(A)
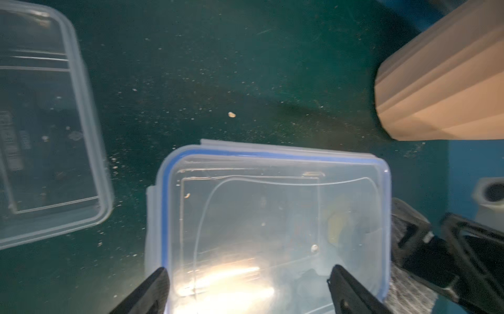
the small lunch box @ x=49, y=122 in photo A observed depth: 0.14 metres
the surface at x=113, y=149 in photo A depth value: 0.16 metres
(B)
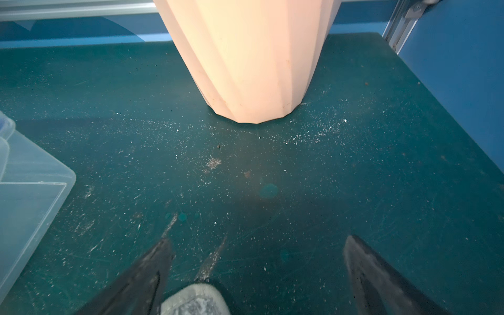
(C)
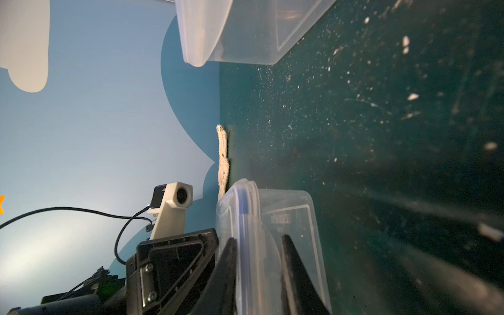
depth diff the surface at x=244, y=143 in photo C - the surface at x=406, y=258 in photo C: 0.23 metres
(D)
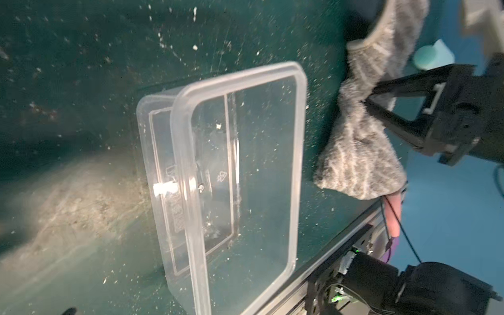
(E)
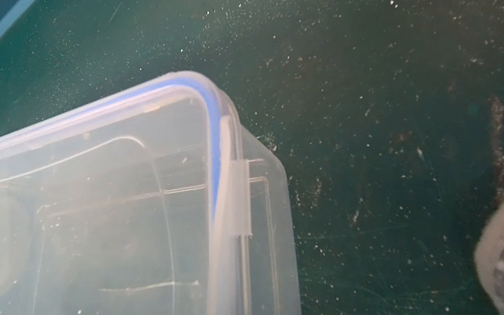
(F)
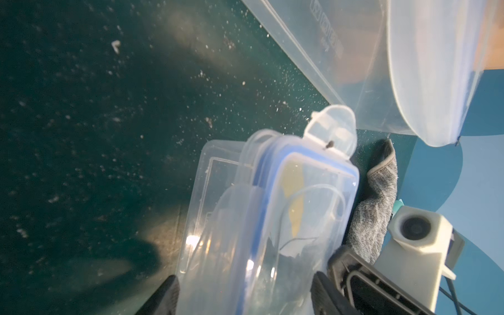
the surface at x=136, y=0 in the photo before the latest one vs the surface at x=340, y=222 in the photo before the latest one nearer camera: The surface at x=340, y=222 in the photo before the latest one
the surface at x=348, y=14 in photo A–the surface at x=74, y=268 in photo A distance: 0.48 metres
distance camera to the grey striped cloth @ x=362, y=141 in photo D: 0.32 metres
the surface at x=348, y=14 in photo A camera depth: 0.30 metres
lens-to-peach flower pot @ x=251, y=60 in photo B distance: 0.15 metres
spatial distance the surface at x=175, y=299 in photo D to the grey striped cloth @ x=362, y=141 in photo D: 0.24 metres
